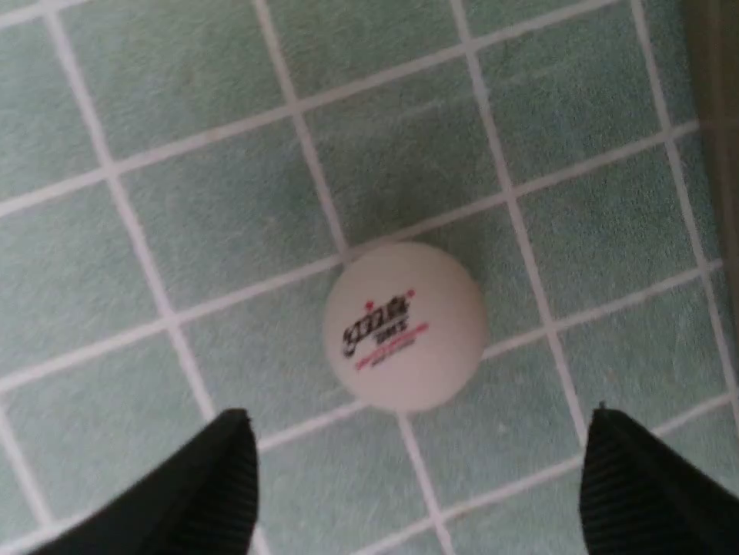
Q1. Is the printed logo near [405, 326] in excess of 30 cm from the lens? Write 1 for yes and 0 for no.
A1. 0

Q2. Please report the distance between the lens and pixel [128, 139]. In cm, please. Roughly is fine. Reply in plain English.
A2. The depth is 18 cm.

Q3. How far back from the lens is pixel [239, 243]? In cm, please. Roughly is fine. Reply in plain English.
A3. It's about 18 cm away.

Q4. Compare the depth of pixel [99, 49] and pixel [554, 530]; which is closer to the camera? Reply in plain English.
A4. Looks like pixel [99, 49].

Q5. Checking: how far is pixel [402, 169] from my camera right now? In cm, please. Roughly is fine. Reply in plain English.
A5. The camera is 18 cm from pixel [402, 169].

